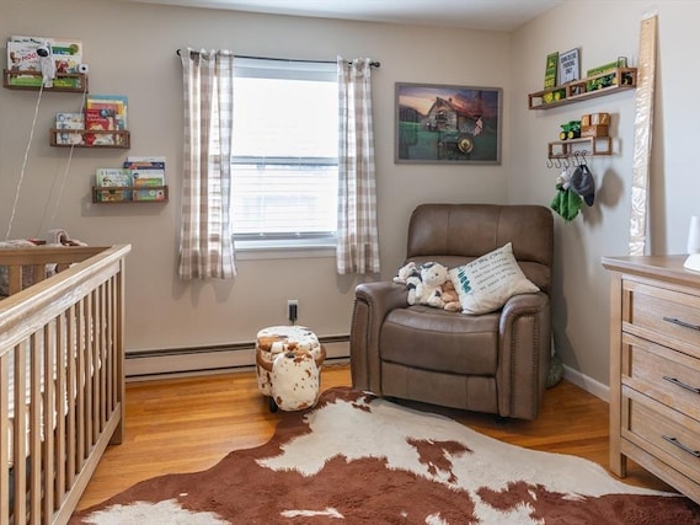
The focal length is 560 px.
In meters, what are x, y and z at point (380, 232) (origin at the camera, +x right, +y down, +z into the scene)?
(0.20, -0.19, 3.66)

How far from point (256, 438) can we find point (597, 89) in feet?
7.67

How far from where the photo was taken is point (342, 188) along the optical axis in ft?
11.4

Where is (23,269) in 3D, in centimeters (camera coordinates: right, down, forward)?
(-154, 3, 270)

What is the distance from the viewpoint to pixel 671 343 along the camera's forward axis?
1.81 metres

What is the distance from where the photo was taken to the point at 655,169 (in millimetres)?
2527

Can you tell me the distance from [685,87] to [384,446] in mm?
1991

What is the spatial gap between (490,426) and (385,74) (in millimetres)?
2245

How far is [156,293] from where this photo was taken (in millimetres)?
3358

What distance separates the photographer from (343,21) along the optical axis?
349 centimetres

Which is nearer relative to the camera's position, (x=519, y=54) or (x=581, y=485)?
(x=581, y=485)

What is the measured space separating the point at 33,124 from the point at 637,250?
3.20m

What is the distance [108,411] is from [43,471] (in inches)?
28.4

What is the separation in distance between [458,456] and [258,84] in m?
2.41

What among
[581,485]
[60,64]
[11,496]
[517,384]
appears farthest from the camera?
[60,64]

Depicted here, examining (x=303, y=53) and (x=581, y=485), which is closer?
(x=581, y=485)

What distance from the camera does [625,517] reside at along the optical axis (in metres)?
1.82

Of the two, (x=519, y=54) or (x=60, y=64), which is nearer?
(x=60, y=64)

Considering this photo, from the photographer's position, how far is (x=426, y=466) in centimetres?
218

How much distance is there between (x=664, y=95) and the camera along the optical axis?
245cm

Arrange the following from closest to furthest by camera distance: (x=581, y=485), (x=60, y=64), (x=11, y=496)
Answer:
(x=11, y=496), (x=581, y=485), (x=60, y=64)

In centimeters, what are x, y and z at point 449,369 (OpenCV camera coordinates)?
(46, 49, 257)

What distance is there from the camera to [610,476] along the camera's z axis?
6.85 ft
